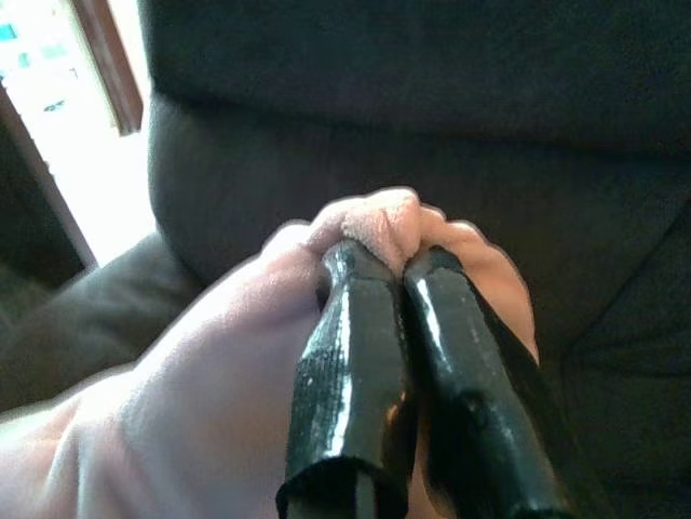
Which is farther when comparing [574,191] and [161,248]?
[161,248]

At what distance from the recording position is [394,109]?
377 mm

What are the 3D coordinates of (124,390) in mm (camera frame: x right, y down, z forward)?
(-53, 33, 105)

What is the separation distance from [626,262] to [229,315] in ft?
1.151

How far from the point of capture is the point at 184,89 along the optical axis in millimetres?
484

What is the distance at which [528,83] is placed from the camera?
31.9 cm

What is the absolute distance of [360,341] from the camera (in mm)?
60

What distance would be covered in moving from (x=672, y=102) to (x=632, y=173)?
59mm

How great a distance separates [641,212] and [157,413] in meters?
0.370

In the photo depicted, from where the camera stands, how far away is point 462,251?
0.337 feet

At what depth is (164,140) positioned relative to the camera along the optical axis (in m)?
0.522

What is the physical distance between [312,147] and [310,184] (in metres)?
0.036

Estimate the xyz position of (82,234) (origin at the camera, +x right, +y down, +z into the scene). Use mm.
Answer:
(-624, -49, 1036)

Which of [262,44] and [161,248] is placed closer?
[262,44]

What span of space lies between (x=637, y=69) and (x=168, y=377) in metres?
0.337

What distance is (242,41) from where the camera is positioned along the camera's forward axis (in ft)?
1.340

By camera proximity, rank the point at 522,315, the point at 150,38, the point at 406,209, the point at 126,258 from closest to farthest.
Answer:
the point at 406,209 → the point at 522,315 → the point at 150,38 → the point at 126,258

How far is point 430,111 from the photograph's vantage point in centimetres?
36.4

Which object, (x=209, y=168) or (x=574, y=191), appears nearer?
(x=574, y=191)

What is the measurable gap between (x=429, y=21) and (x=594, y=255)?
226mm

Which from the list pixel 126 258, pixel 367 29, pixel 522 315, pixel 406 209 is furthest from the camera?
pixel 126 258

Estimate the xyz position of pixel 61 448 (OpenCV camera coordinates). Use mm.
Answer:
(-71, 48, 108)

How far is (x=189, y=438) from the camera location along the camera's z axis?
9.8 cm
